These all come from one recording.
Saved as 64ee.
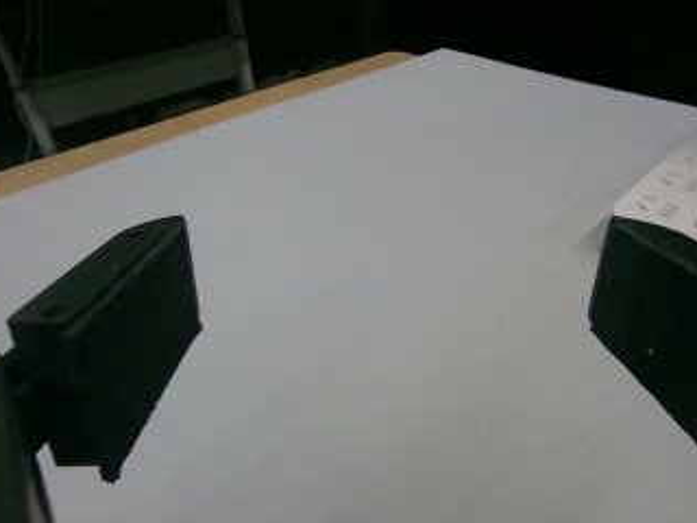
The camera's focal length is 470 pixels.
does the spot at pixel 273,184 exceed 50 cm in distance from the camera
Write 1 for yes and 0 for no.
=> 0
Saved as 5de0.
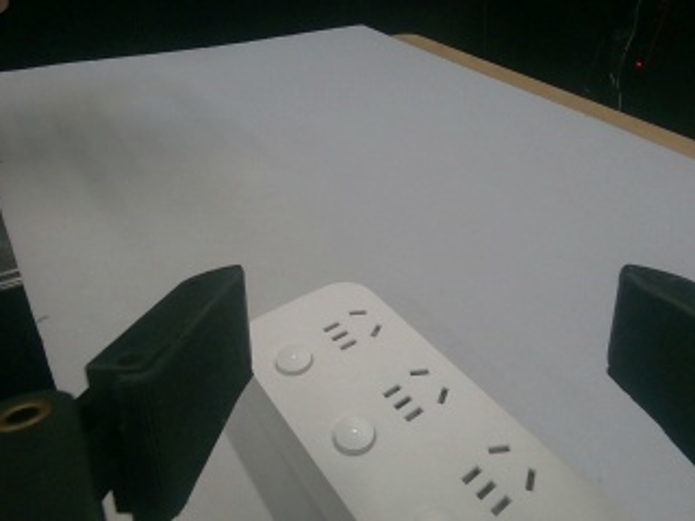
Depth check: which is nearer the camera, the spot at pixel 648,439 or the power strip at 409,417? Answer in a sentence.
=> The nearer one is the power strip at 409,417.
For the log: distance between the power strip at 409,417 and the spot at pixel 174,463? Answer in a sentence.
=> My estimate is 11.9 cm.
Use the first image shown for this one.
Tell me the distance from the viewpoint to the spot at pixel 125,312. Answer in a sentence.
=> It's 7.5 cm away.
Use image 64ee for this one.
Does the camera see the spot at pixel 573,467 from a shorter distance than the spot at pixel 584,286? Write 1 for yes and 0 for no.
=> 1
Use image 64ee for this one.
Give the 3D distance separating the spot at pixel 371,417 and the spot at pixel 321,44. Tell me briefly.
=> Roughly 209.0 cm in a straight line.
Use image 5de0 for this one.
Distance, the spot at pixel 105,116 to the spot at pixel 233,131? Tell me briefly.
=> Around 12.3 cm, point to point.
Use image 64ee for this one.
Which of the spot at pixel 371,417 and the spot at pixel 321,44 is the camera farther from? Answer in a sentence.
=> I'd go with the spot at pixel 321,44.
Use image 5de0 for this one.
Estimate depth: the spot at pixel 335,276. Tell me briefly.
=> 28.1 cm.
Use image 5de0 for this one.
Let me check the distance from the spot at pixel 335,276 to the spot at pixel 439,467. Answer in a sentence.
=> The distance is about 14.2 cm.
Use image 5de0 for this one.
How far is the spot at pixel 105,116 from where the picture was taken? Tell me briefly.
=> Maybe 45.0 cm.
